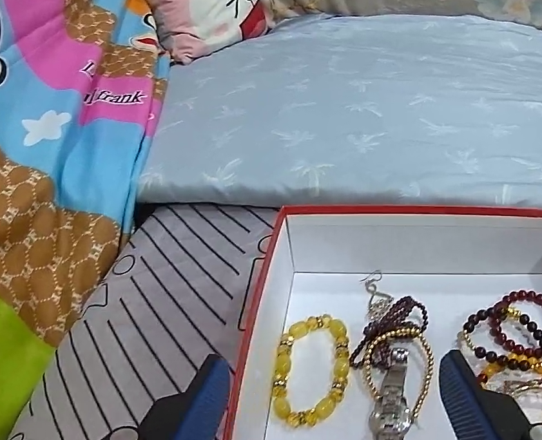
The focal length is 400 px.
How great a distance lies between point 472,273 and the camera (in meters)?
0.285

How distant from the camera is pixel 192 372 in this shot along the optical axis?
25.3 cm

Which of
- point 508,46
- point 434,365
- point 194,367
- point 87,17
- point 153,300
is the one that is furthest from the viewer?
point 508,46

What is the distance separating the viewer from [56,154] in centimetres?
38.9

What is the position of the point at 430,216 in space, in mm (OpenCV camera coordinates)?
(112, -4, 264)

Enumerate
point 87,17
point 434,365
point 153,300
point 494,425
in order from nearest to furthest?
point 494,425 < point 434,365 < point 153,300 < point 87,17

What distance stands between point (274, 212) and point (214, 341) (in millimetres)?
151

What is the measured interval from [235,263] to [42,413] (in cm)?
20.2

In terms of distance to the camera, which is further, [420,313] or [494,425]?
[420,313]

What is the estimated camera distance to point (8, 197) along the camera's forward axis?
33.1cm

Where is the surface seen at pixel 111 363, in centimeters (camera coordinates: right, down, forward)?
(-12.2, 10.2, 26.5)

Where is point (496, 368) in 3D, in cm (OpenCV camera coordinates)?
(14.2, 9.4, 21.0)

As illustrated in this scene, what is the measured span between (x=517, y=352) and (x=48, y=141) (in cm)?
48.4

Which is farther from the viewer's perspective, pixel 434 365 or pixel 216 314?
pixel 216 314

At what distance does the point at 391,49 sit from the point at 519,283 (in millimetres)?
608

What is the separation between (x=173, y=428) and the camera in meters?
0.076

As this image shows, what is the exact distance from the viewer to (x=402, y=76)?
1.895 feet

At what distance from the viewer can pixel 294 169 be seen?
37.8 cm

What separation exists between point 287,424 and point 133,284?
0.188 metres

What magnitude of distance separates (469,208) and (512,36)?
82.5cm

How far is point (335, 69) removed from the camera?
24.59 inches

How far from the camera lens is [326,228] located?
11.30 inches
